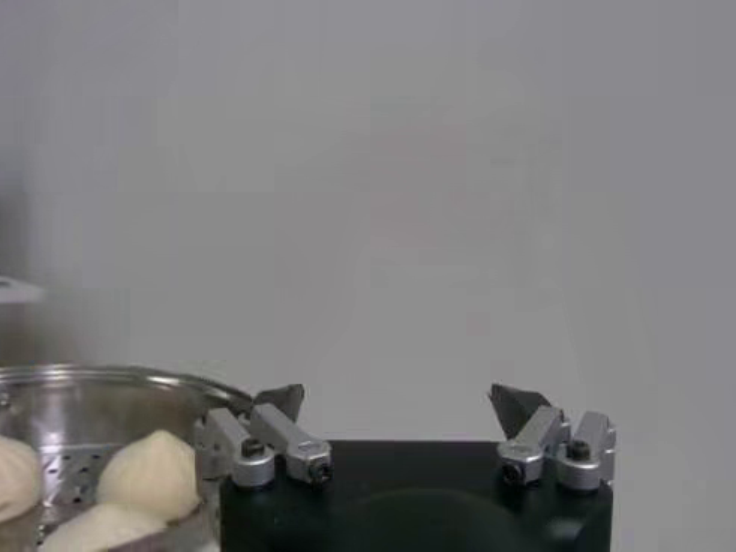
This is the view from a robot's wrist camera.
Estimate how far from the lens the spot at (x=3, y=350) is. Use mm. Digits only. 1134
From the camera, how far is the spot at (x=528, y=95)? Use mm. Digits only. 485
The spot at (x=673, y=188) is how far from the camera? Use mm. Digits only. 416
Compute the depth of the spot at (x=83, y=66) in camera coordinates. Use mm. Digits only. 955
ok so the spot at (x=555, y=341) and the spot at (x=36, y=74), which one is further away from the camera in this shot spot at (x=36, y=74)
